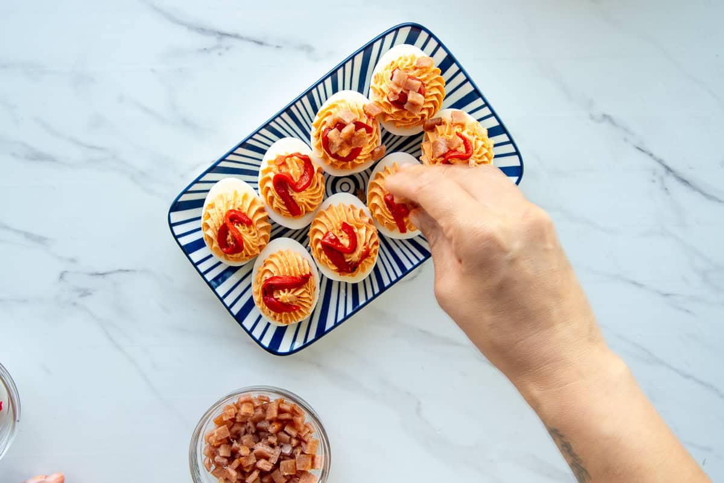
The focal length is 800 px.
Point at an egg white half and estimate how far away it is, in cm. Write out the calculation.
Location: (270, 158)
Opposite edges: (282, 137), (289, 227)
Span in the image = sqrt((289 - 282)**2 + (227 - 137)**2) = 90 px
Actual span ~ 5.5 cm
Distance = focal length * actual span / span in the image = 800 * 5.5 / 90 = 48.9 cm
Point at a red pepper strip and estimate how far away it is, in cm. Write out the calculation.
Location: (294, 185)
Opposite edges: (286, 208), (303, 154)
Span in the image = sqrt((303 - 286)**2 + (208 - 154)**2) = 57 px
Actual span ~ 3.4 cm
Distance = focal length * actual span / span in the image = 800 * 3.4 / 57 = 47.7 cm
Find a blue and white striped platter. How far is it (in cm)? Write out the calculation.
Location: (299, 127)
Opposite edges: (224, 304), (455, 61)
Span in the image = sqrt((455 - 224)**2 + (304 - 61)**2) = 335 px
Actual span ~ 20.9 cm
Distance = focal length * actual span / span in the image = 800 * 20.9 / 335 = 49.9 cm
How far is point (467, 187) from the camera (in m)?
0.405
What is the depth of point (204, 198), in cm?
49.6
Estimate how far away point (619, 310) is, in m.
0.532
